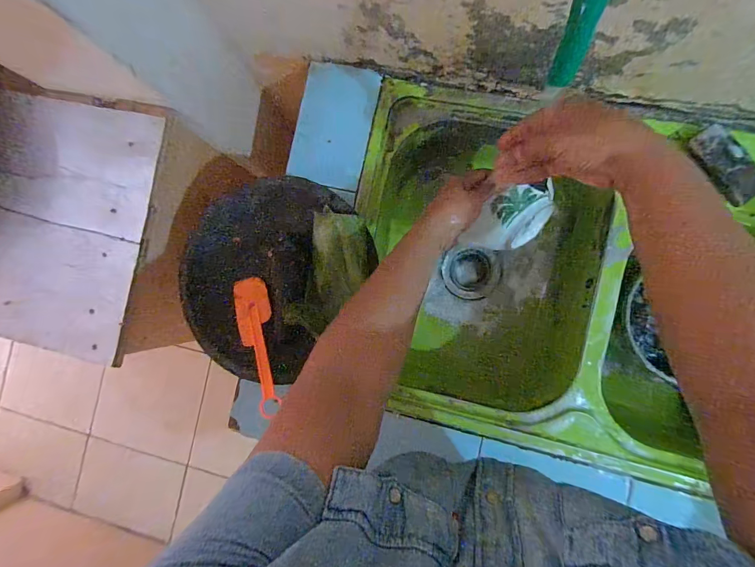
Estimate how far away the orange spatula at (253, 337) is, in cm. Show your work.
Opposite edges: (249, 277), (266, 419)
Actual size ≈ 19.2 cm
Apparent size = √((266 − 249)² + (419 − 277)²) = 143 px
Focal length ≈ 360 px
Distance from the camera = focal length × actual size ÷ apparent size = 360 × 19.2 ÷ 143 = 48.3 cm
